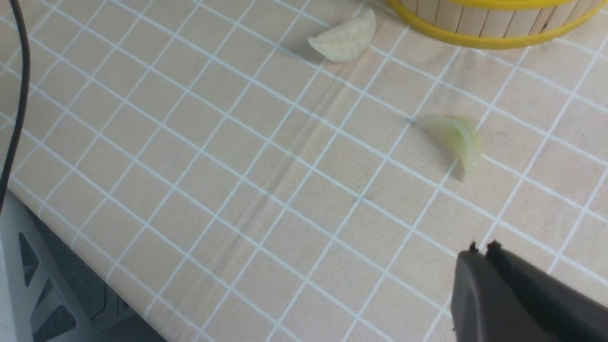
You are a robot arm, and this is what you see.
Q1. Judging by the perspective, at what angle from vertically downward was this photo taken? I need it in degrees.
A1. 20

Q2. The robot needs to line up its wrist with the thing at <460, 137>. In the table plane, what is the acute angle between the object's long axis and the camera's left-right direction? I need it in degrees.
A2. 56

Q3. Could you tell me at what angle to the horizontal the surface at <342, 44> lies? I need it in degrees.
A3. 32

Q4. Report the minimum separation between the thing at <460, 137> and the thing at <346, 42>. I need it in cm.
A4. 7.7

